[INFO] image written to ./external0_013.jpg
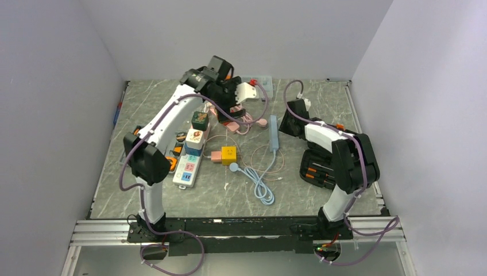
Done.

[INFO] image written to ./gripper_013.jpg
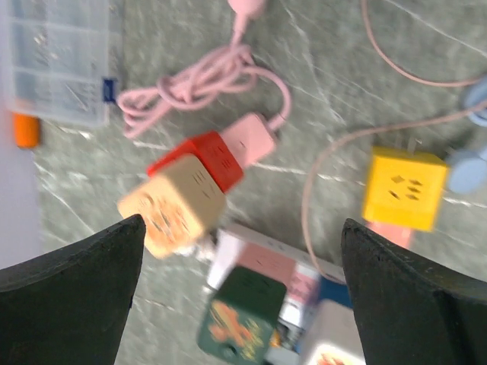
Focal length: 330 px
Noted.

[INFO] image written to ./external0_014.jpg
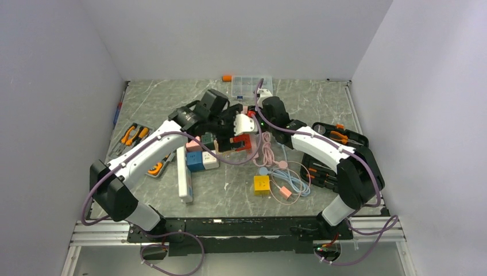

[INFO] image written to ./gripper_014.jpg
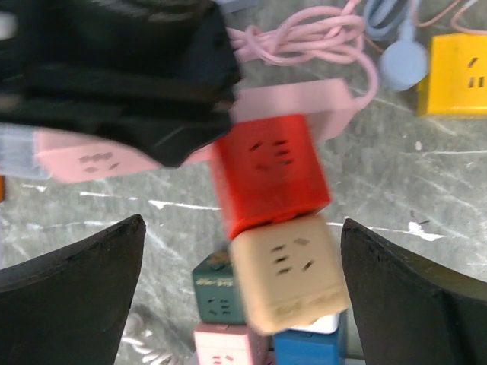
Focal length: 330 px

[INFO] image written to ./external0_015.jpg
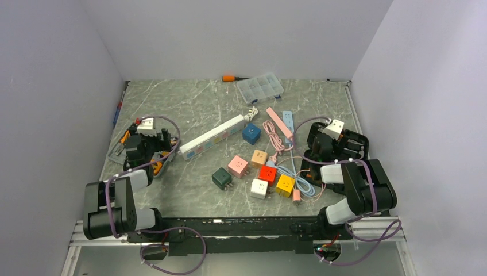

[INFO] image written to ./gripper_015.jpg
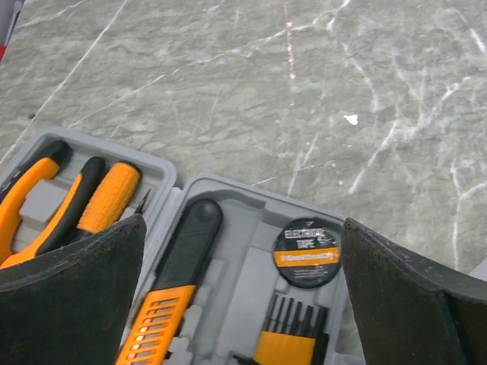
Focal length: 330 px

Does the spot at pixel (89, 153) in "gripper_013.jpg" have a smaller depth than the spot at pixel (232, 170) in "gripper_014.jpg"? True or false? false
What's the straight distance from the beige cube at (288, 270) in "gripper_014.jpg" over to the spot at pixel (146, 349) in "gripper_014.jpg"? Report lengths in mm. 298mm
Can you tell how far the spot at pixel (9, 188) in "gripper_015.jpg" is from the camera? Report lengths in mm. 236mm
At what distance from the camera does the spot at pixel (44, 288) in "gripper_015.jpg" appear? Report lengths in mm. 79mm
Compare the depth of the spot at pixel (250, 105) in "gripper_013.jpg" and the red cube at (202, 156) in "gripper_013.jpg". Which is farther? the spot at pixel (250, 105) in "gripper_013.jpg"
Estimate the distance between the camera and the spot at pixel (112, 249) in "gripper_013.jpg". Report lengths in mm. 115mm
